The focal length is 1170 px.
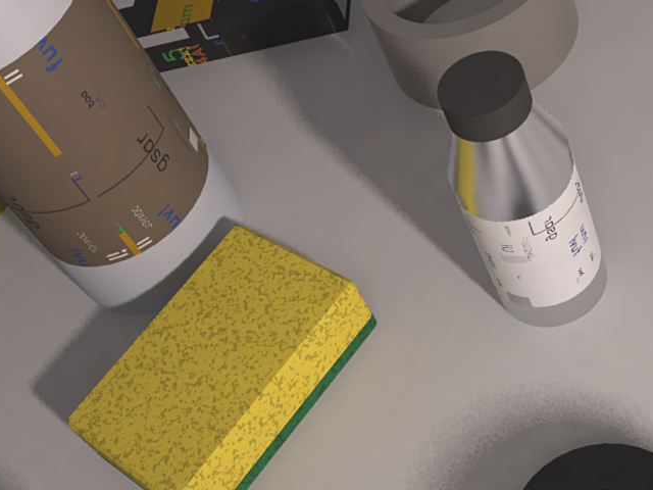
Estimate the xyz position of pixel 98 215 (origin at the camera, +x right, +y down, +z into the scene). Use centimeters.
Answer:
(-9.6, -1.2, 49.4)

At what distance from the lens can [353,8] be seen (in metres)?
0.63

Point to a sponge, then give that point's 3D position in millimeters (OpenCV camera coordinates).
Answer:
(225, 369), at (-40, 50, 472)

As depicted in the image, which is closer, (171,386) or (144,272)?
(171,386)

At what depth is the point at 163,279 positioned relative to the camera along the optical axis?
53.2 cm

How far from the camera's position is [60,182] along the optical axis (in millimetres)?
477

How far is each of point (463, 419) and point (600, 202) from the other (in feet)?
0.37

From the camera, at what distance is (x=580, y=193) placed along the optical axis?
1.401 feet

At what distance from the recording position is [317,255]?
533 mm

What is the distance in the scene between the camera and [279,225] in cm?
55.3

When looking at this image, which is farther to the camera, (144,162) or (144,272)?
(144,272)

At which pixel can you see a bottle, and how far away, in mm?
[520,192], 404 mm

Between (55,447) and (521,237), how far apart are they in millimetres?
234

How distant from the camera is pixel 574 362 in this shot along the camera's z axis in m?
0.45

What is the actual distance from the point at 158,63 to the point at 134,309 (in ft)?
0.55

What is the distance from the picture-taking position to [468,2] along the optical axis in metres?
0.60

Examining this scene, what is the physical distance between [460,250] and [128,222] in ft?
0.47

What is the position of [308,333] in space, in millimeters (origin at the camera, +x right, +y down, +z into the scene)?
(-7, 35, 468)
